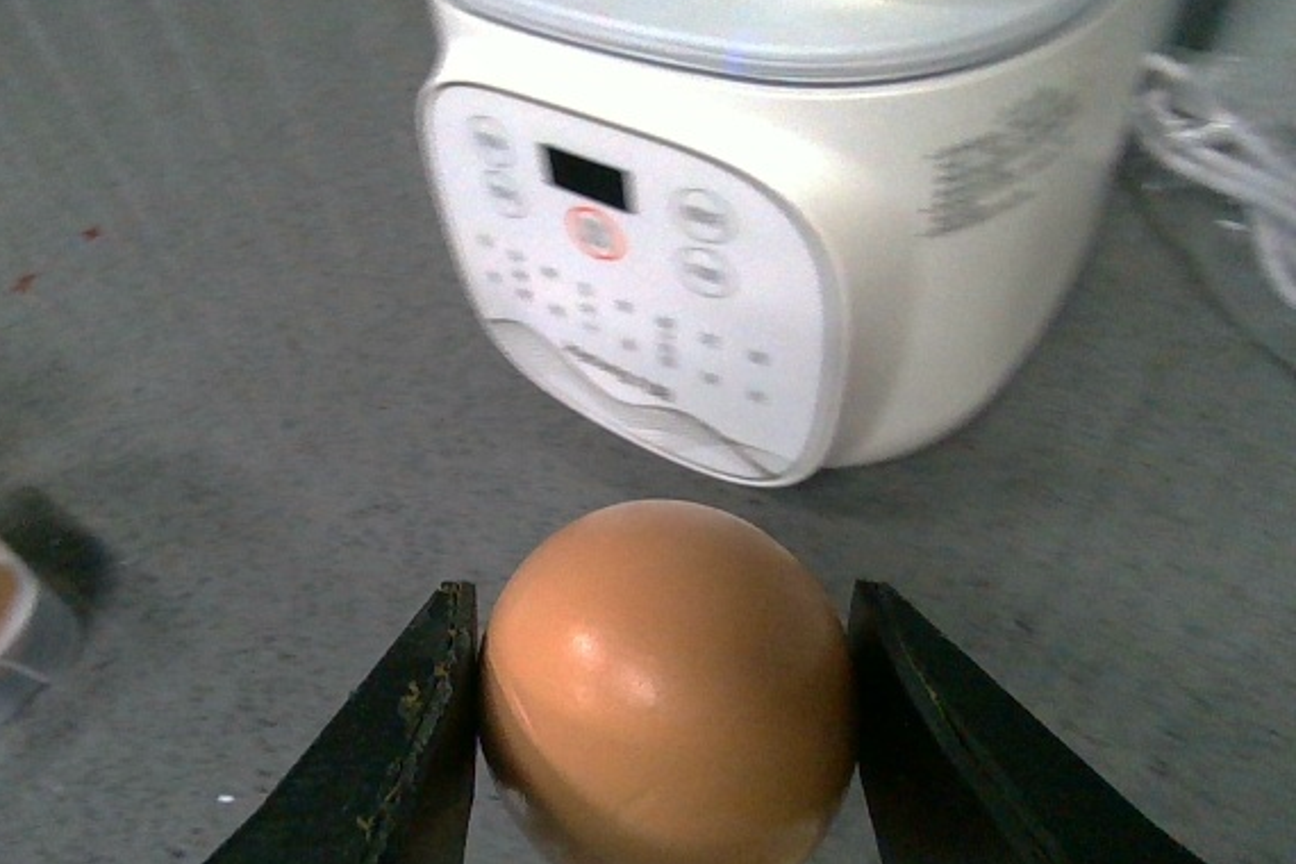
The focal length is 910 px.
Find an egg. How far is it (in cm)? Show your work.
Location: (667, 678)
Edge pixels: (483, 707), (853, 707)
Size in pixels = 853 - 483 = 370 px
Physical size ≈ 3.6 cm
Distance = focal length * physical size / size in pixels = 910 * 3.6 / 370 = 8.9 cm
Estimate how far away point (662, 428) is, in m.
0.311
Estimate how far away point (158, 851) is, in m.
0.283
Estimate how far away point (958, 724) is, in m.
0.075
